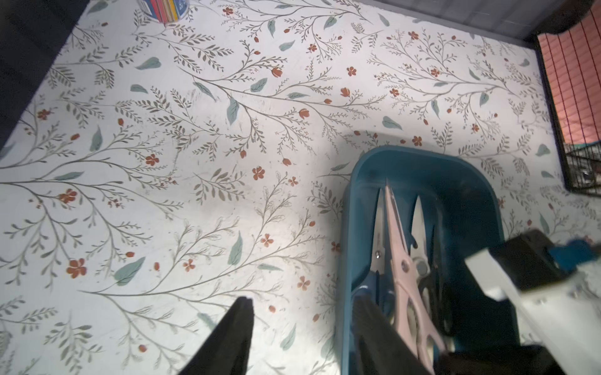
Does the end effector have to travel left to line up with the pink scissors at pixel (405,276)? No
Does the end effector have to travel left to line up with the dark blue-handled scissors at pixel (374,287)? No
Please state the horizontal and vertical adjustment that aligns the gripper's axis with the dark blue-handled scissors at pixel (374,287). It's 88 mm to the right and 123 mm down in the gripper's frame.
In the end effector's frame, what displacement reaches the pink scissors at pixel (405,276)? In the end effector's own frame, reaching the pink scissors at pixel (405,276) takes a move of 106 mm to the right, 82 mm down and 87 mm forward.
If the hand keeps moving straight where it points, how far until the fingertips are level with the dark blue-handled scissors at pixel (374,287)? Looks like 110 mm.
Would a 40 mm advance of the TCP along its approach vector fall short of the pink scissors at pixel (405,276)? Yes
